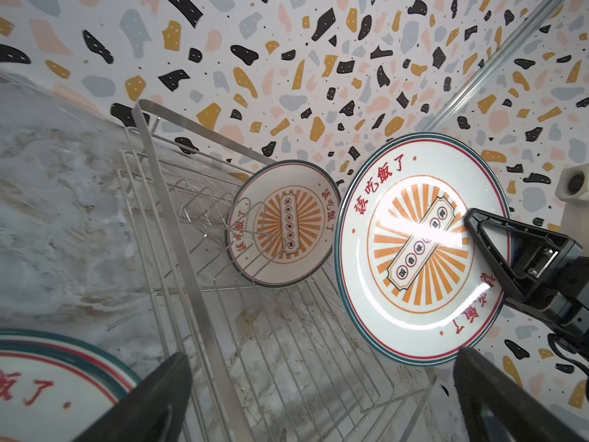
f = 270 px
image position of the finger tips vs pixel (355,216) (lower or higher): lower
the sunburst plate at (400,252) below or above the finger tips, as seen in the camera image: above
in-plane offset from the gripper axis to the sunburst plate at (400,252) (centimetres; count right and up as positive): (+7.1, -4.6)
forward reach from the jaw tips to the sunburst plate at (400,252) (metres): 0.134
